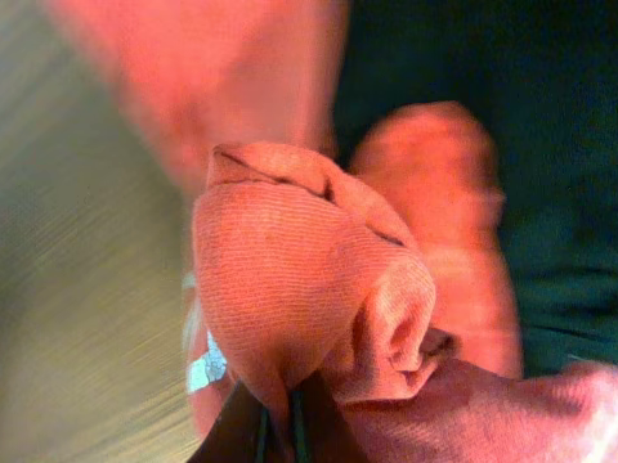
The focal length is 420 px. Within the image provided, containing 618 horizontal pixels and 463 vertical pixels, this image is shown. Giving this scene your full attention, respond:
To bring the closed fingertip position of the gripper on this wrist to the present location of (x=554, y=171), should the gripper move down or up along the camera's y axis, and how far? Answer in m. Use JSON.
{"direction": "up", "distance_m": 0.069}

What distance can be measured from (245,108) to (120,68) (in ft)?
0.381

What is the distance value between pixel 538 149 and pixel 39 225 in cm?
38.2

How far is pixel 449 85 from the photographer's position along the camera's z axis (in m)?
0.268

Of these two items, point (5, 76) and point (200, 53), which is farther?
point (5, 76)

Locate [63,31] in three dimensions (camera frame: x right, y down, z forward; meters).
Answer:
(-0.210, -0.172, 0.341)

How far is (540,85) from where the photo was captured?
25.6 cm

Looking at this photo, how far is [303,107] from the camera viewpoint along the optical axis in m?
0.288

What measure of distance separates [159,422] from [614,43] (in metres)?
0.398

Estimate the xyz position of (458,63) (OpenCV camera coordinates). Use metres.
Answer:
(0.093, -0.105, 0.266)

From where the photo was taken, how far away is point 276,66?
29.4cm

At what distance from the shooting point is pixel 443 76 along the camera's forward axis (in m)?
0.269

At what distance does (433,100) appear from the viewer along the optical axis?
0.271m

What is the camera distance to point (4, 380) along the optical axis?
0.352 m

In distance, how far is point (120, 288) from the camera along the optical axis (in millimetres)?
328

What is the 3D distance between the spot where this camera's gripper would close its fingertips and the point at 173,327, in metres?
0.248

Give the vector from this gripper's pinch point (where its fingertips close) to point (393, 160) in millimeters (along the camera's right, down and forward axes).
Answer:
(59, -80, 172)

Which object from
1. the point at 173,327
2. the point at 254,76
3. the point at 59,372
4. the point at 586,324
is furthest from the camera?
the point at 59,372

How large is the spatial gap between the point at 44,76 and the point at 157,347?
0.254 m

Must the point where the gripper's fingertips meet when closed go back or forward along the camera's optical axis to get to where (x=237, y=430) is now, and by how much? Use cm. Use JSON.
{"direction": "back", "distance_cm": 3.3}

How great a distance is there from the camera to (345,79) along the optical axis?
283 mm

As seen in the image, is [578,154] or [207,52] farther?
[207,52]

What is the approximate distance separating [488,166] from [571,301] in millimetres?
89

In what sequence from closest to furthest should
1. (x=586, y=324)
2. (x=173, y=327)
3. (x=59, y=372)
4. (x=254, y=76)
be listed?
(x=586, y=324) → (x=254, y=76) → (x=173, y=327) → (x=59, y=372)

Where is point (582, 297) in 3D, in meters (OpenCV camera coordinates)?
(0.154, 0.037, 0.246)

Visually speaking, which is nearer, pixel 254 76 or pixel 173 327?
pixel 254 76

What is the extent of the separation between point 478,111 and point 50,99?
0.339m
